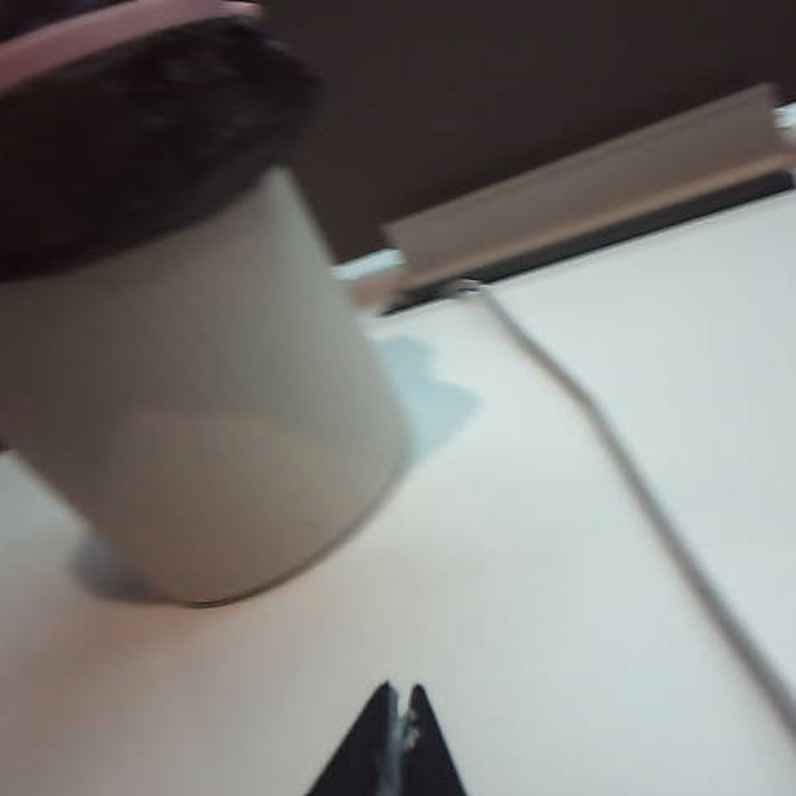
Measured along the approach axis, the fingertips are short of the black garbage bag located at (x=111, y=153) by 24 centimeters.
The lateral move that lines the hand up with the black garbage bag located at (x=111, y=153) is 13 centimeters left.
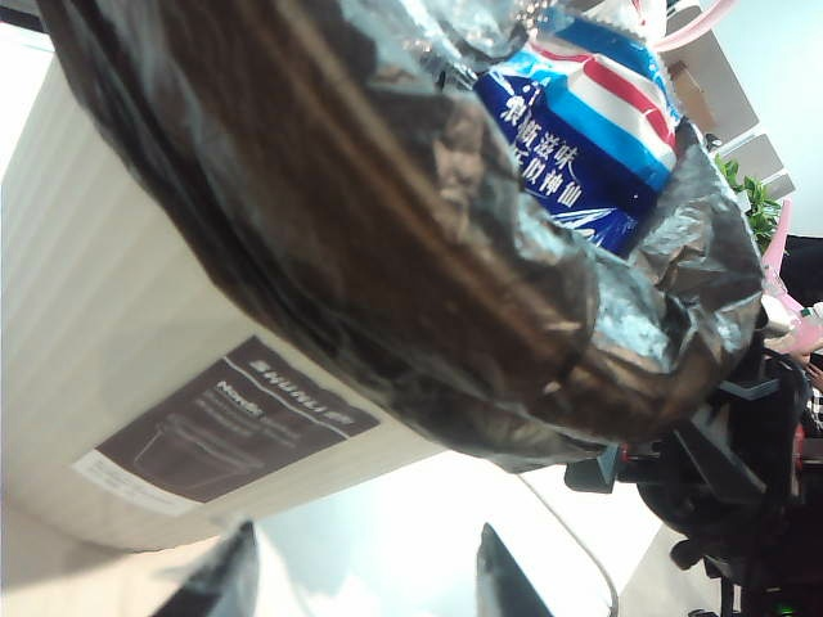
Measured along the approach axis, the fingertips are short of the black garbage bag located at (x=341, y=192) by 3 centimeters.
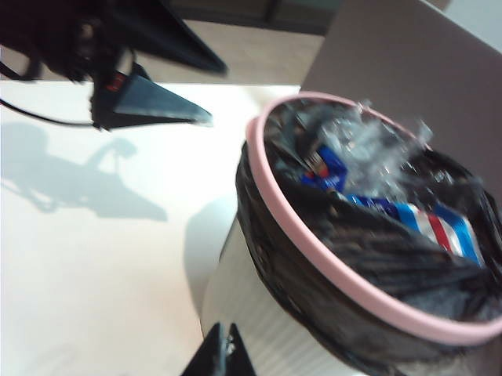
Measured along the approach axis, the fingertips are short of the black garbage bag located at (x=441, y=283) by 11 centimeters.
